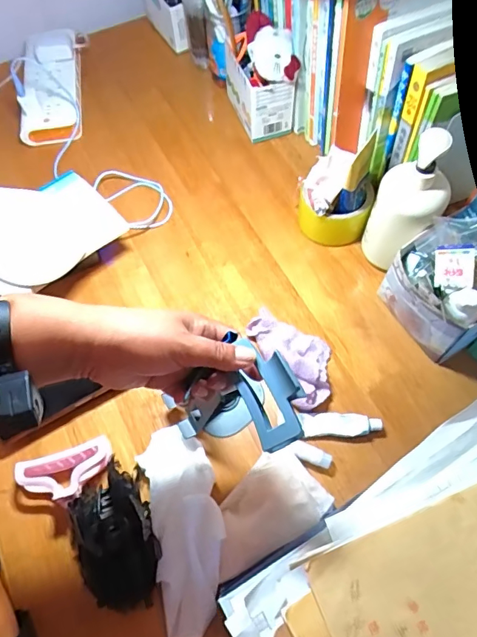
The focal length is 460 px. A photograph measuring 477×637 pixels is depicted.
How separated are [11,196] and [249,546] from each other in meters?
0.48

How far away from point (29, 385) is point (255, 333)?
0.30 meters

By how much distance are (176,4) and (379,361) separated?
599mm

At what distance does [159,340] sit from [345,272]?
1.118 feet

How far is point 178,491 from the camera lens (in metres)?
0.46

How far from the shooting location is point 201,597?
1.376 ft

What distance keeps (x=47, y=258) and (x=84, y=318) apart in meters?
0.35

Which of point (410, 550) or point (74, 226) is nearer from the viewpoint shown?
point (410, 550)

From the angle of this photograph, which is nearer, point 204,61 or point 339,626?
point 339,626

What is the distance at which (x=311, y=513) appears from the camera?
17.18 inches

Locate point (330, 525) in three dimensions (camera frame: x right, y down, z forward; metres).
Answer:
(0.076, 0.171, 0.384)

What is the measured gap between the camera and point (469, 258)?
442mm

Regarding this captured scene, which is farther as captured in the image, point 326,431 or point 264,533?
point 326,431

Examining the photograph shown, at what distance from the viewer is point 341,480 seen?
485 millimetres

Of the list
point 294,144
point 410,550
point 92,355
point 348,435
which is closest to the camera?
point 92,355

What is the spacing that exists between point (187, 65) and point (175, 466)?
62.8 centimetres

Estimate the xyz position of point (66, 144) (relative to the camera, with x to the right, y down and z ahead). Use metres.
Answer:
(-0.261, -0.264, 0.702)

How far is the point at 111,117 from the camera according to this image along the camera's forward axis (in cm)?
71.1

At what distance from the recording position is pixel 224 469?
49.3 cm

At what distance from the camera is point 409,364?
1.734ft

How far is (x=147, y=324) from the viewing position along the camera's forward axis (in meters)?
0.33

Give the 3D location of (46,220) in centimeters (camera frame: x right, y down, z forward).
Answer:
(-24.8, -12.6, 59.7)

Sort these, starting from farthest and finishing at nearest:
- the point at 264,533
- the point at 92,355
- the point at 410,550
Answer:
the point at 264,533 > the point at 410,550 > the point at 92,355
